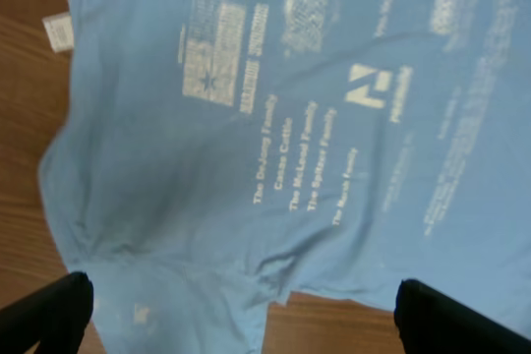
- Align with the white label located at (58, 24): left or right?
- left
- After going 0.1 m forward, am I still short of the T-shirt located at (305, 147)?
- yes
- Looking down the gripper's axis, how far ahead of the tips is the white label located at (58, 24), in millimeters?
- about 249 mm
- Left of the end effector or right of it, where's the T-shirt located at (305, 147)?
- right
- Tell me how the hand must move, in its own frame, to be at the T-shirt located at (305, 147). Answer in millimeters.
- 62 mm to the right, then 47 mm down, then 245 mm forward
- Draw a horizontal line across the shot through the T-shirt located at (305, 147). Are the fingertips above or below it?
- below
